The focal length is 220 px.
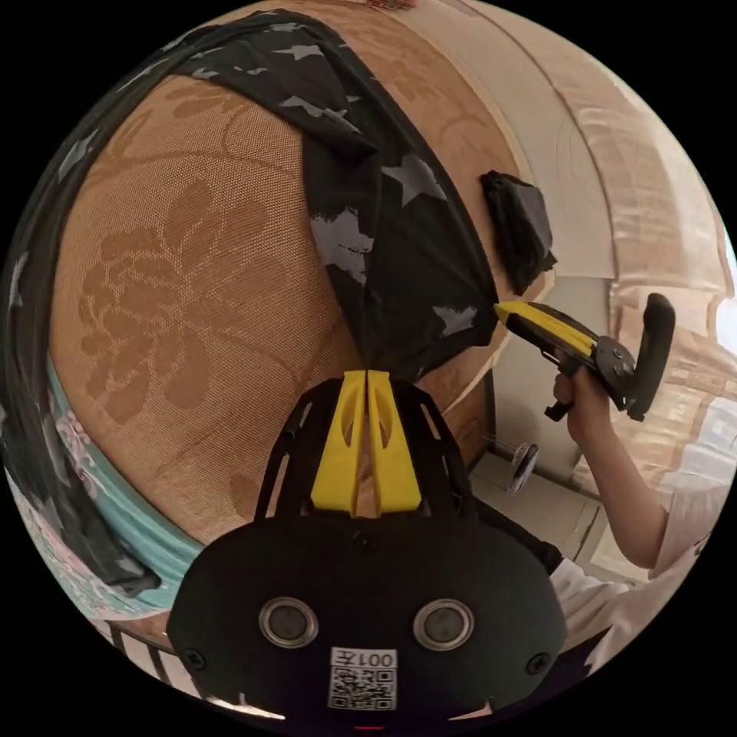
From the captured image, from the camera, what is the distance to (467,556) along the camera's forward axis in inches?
1.63

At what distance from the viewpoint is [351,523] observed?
0.05 m

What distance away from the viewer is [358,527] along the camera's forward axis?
1.96 inches

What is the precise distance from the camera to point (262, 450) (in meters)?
0.18

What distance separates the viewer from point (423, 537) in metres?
0.05

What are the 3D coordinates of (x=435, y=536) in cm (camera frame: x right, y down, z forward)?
(1.7, 4.3, 4.7)

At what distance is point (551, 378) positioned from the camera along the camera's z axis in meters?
1.14

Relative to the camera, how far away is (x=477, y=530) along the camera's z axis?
0.05m

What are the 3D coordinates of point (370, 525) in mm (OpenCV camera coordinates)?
(-1, 41, 50)

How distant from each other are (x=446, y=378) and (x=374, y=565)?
0.31 metres

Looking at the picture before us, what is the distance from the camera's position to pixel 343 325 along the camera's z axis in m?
0.21

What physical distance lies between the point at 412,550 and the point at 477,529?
2.0 centimetres

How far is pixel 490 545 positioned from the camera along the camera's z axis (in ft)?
0.14

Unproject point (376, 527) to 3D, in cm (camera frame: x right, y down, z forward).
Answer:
(0.1, 4.1, 5.0)
